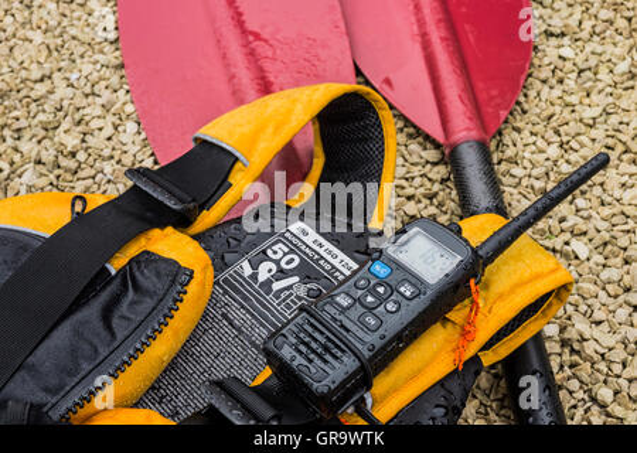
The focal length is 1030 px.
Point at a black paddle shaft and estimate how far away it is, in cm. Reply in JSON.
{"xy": [530, 351], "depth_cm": 68.9}
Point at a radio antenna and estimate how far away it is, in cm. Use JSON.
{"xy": [538, 210], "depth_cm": 61.6}
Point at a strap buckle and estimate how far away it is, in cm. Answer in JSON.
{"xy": [164, 193], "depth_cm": 63.6}
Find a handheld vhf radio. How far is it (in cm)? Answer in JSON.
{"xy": [391, 303], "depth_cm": 58.0}
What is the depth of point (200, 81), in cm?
83.9
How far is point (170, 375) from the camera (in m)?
0.63
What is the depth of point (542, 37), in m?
0.87
